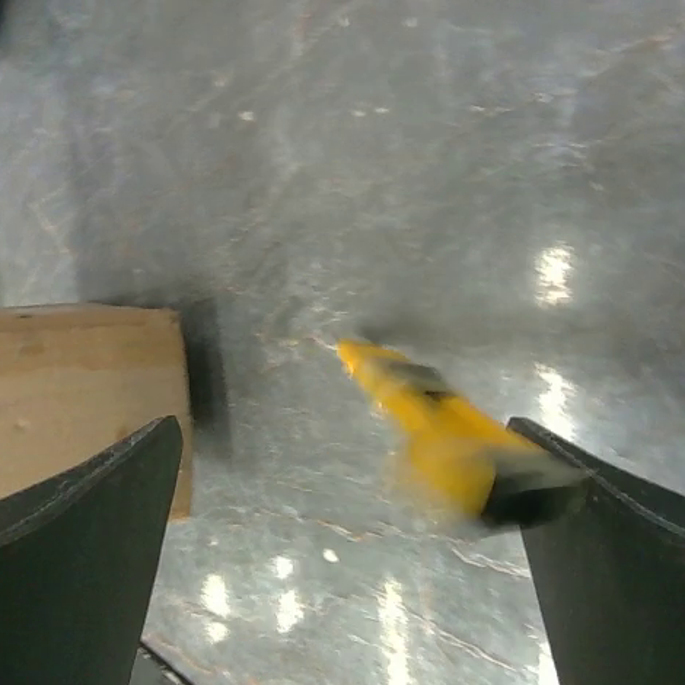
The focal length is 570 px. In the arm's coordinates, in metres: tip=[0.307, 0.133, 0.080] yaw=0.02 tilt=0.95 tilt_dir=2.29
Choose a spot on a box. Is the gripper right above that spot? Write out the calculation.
Box: pixel (5, 397)
Where the gripper would land: (475, 382)
Gap right in the picture ≈ -0.151 m
Gap up in the picture ≈ -0.011 m
Picture right, in the arm's axes = (cos(yaw), sin(yaw)) = (cos(0.02), sin(0.02)) = (1.000, 0.020)
Picture up, in the arm's axes = (-sin(yaw), cos(yaw)) = (-0.020, 1.000)
Move = gap right × picture right + gap up × picture up = -0.151 × (1.000, 0.020) + (-0.011) × (-0.020, 1.000) = (-0.151, -0.014) m
Goal = tip + move = (0.307, 0.133) + (-0.151, -0.014) = (0.156, 0.119) m
Length of the move = √((-0.151)² + (-0.014)²) = 0.152 m
Lined up (within 0.02 m)? 0.152 ≥ 0.02, so no
